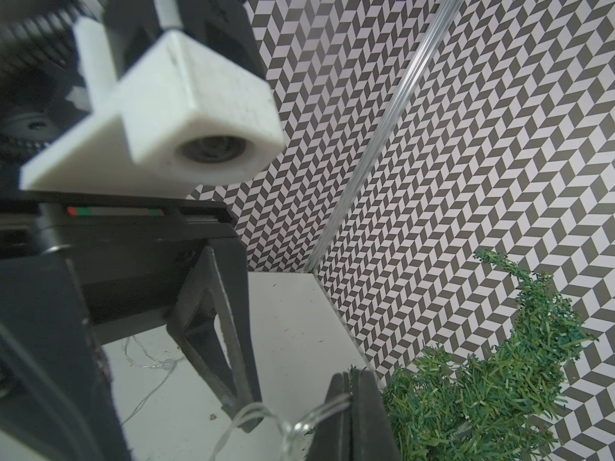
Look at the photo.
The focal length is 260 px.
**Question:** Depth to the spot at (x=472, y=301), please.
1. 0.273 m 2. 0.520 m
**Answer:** 2

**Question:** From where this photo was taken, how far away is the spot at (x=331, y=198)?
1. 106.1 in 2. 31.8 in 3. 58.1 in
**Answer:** 2

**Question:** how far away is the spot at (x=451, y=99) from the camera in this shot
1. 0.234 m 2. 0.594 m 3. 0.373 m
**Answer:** 2

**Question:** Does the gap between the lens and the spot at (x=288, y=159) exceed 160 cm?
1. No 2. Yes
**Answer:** 1

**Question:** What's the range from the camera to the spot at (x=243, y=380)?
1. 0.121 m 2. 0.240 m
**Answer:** 1

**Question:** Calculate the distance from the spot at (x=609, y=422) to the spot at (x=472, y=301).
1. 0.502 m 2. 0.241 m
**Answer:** 2

